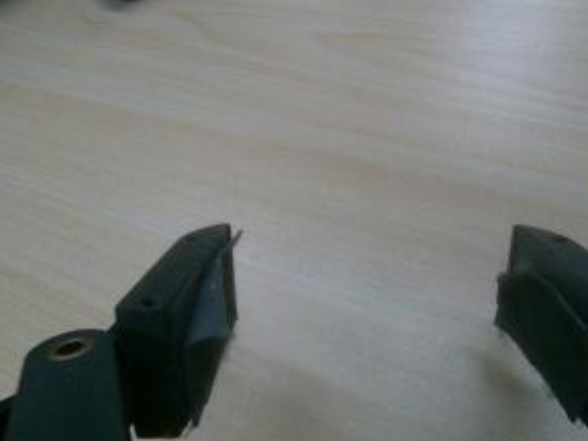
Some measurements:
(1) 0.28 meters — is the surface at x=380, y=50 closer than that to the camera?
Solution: Yes.
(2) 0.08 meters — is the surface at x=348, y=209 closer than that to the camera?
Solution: No.
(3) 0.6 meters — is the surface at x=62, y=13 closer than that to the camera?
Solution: Yes.
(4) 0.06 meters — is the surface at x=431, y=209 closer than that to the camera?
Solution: No.
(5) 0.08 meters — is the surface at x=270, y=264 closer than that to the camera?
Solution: No.
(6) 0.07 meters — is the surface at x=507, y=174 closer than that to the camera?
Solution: No.
